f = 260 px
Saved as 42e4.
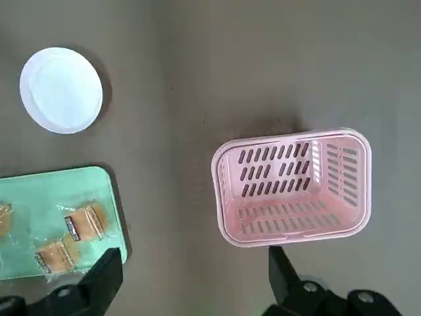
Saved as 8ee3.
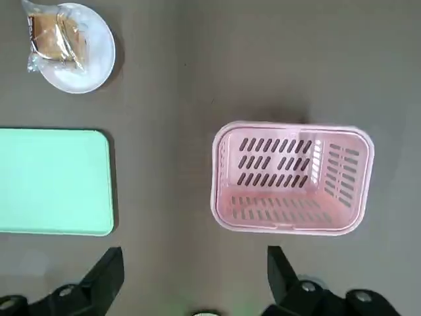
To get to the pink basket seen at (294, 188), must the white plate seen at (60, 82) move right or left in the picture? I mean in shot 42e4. right
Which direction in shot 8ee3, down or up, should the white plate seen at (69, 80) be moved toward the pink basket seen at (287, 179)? down
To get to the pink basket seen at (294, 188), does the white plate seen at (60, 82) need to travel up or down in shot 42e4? down
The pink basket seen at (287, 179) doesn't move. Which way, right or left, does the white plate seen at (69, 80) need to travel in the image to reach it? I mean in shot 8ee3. right
